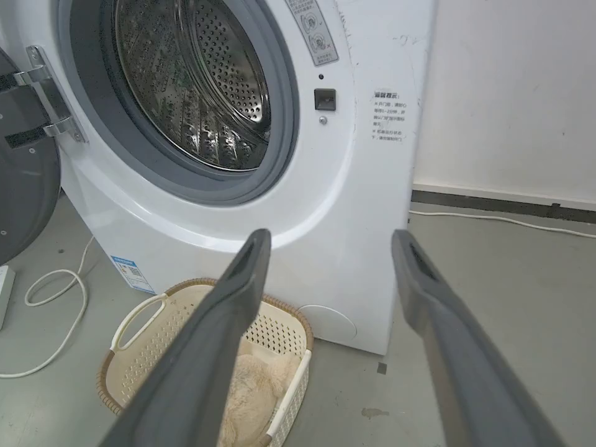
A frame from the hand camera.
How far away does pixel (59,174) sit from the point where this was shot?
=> Close to 50.7 centimeters.
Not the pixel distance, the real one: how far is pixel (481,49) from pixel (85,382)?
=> ~108.1 centimeters
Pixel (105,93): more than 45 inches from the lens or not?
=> No.
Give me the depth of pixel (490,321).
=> 60.3 centimeters, roughly.
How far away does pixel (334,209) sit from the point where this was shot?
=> Looks like 37.2 centimeters.
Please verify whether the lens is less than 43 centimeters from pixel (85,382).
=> No.
